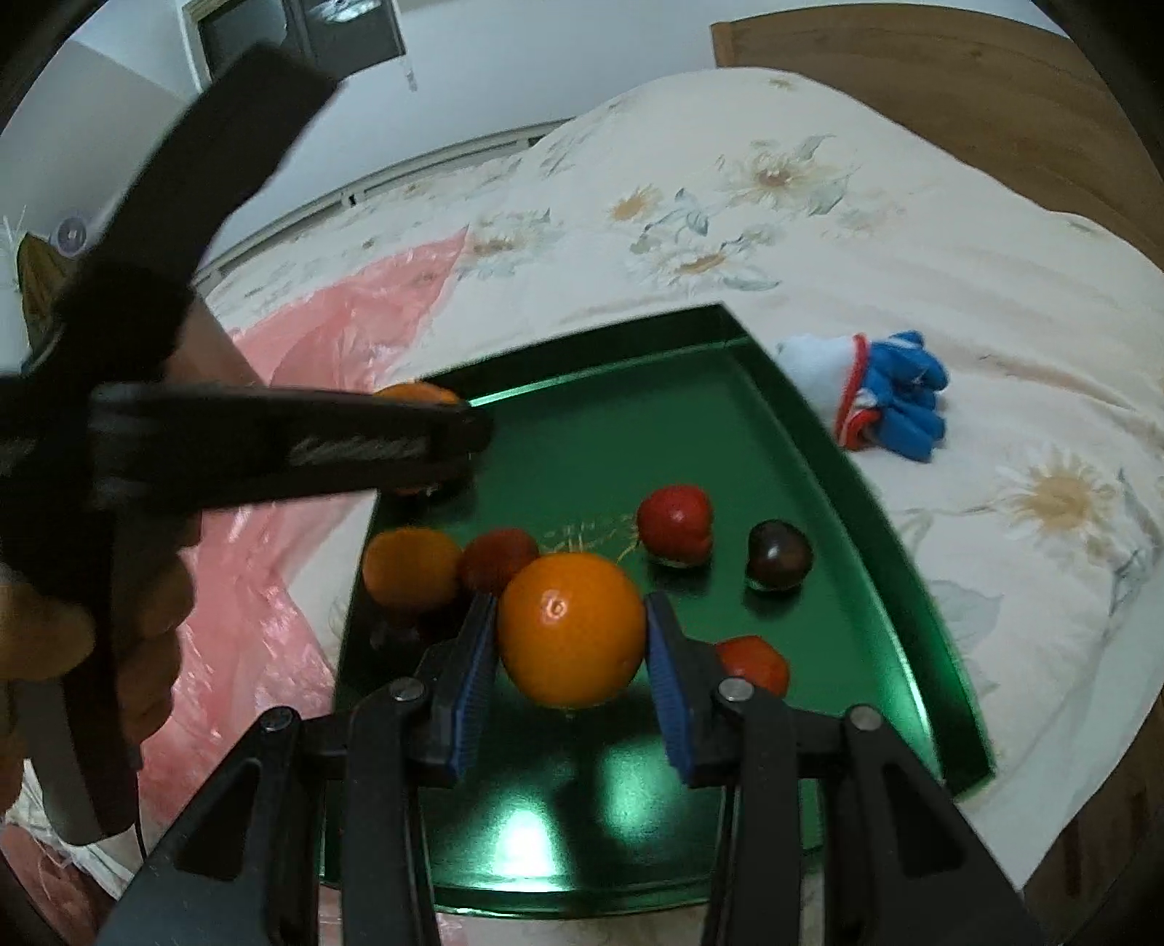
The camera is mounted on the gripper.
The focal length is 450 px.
<question>If the red fruit seen at column 673, row 517 and the orange seen at column 572, row 615 swapped places, would the red fruit seen at column 673, row 517 end up closer to the camera than it is now?
Options: yes | no</question>
<answer>yes</answer>
<question>If the gripper traveled in a straight line from the camera to each object, which trip would be longer, the orange seen at column 572, row 615 or the red fruit seen at column 673, row 517?
Options: the orange | the red fruit</question>
<answer>the red fruit</answer>
